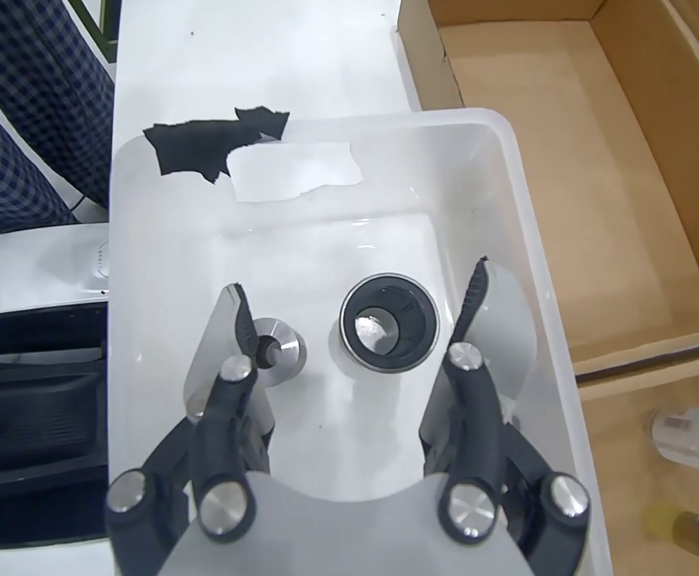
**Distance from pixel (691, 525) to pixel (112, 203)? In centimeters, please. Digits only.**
38.2

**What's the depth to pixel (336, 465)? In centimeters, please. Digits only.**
22.0

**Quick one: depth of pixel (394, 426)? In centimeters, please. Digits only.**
22.6

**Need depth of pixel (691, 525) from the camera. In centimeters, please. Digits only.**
18.0

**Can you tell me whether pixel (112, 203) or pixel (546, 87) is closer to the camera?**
pixel (112, 203)

